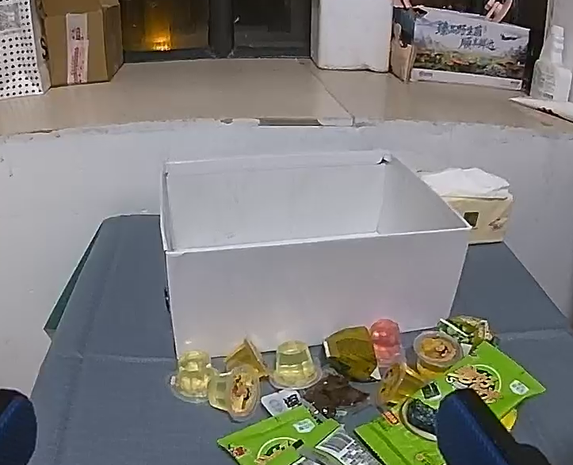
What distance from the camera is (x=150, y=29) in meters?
1.104

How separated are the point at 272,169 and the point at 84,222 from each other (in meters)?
0.331

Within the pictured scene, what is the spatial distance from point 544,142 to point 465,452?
818 mm

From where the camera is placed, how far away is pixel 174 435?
0.363 m

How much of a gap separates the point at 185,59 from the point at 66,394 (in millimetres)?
917

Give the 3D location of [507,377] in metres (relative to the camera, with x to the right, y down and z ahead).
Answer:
(0.191, 0.121, 0.374)

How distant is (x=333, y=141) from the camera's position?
0.714 m

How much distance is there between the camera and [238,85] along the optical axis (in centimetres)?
87.9

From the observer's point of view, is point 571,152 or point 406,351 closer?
point 406,351

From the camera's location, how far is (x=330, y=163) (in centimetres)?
59.9

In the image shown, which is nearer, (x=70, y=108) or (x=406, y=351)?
(x=406, y=351)

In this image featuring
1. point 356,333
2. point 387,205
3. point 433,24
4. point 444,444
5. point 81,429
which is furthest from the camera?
point 433,24

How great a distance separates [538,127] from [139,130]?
676 millimetres

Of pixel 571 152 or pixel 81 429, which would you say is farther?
pixel 571 152

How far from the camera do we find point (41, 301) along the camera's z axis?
30.54 inches

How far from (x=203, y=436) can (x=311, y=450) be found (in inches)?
3.74

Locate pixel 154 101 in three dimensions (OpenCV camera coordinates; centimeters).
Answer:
(-21.6, -22.0, 77.3)

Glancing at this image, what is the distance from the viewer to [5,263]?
2.395 ft

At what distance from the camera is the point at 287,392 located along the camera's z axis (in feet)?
1.312

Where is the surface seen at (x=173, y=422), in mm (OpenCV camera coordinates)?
(-92, 158, 375)

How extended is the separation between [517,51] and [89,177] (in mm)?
949

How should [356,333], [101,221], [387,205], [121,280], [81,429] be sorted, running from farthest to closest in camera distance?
[101,221], [387,205], [121,280], [356,333], [81,429]

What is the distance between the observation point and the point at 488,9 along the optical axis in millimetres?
992
